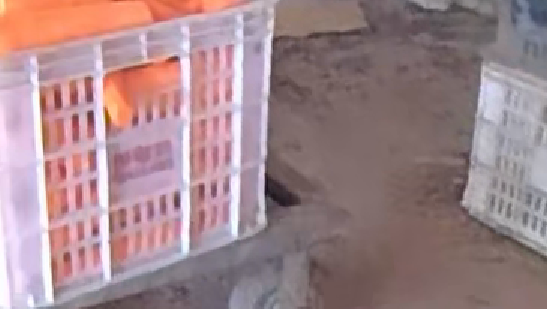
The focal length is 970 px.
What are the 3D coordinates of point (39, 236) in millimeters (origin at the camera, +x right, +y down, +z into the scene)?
(-221, 77, 916)

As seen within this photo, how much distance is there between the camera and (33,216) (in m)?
0.905

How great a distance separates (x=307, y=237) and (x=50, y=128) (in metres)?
0.384

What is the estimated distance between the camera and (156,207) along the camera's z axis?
1004 millimetres

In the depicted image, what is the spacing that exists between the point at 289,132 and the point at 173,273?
863mm

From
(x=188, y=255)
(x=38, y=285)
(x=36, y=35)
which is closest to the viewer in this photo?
(x=36, y=35)

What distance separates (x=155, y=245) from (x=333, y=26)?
1.345 meters

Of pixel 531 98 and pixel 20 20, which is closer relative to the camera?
pixel 20 20

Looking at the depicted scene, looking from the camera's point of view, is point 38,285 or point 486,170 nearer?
point 38,285

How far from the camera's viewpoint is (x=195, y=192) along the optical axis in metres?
1.035

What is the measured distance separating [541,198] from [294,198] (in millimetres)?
431

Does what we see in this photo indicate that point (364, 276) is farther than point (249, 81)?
Yes

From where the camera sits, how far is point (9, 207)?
35.28 inches

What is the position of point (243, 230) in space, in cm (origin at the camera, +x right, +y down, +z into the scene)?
(-3.4, 8.5, 109.5)

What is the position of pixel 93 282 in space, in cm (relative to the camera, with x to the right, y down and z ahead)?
(-18.5, 13.1, 99.8)

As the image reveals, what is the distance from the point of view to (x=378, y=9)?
8.157 ft

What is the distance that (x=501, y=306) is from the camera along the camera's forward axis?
1.404 metres

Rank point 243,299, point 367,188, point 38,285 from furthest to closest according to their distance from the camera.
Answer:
point 367,188, point 243,299, point 38,285

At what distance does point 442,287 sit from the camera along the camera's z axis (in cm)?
144.9

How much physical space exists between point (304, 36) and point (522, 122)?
0.857m

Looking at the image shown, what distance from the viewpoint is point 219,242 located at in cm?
107.9

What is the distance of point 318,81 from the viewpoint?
205.0cm

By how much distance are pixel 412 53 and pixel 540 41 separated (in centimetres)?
86.5
